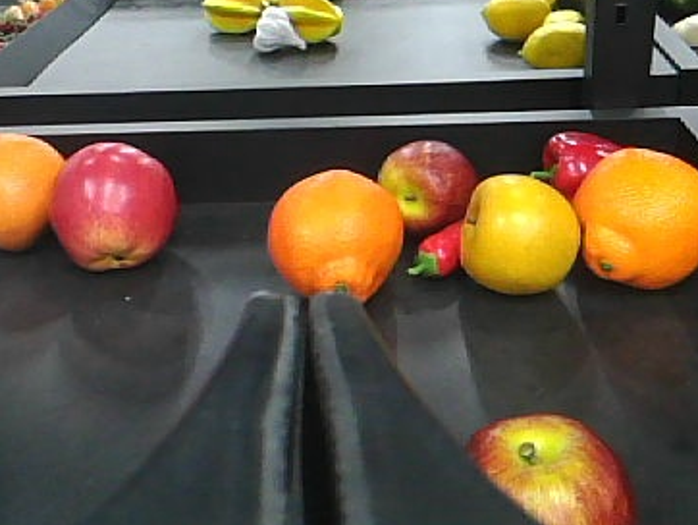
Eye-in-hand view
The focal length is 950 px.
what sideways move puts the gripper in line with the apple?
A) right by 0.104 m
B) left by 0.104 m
A) right by 0.104 m
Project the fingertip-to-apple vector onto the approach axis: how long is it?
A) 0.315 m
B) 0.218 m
B) 0.218 m
